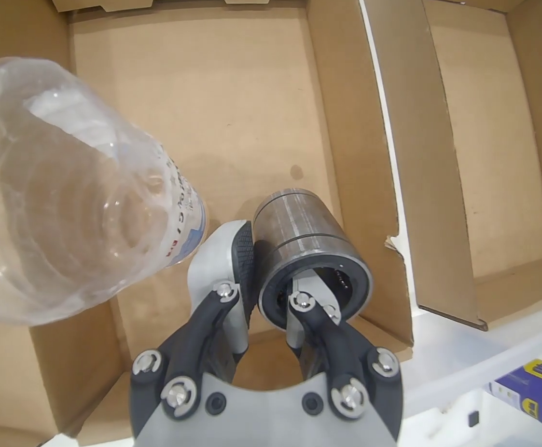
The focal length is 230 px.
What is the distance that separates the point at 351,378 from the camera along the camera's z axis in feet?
0.20

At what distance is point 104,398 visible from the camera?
136 millimetres

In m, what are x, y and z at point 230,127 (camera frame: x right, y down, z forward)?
(-0.033, -0.080, 0.195)

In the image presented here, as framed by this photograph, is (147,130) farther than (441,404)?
Yes

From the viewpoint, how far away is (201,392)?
0.06 m

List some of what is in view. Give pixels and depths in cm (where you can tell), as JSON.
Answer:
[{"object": "clear plastic bottle", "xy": [55, 192]}, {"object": "metal bearing", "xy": [305, 238], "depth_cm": 11.1}]

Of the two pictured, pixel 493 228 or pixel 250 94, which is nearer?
pixel 250 94

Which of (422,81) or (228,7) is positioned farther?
(228,7)

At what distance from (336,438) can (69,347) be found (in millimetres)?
162

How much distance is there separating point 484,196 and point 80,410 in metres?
0.39

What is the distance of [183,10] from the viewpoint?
0.629ft

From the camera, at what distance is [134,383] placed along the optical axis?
2.48 inches

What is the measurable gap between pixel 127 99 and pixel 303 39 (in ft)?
0.53

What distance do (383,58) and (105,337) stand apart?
0.33 metres

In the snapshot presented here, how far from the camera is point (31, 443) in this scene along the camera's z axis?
0.313 ft

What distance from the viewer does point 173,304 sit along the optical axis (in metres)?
0.18

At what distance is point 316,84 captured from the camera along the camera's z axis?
0.21 meters

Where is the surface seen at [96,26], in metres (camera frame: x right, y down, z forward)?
(-0.143, -0.162, 0.178)
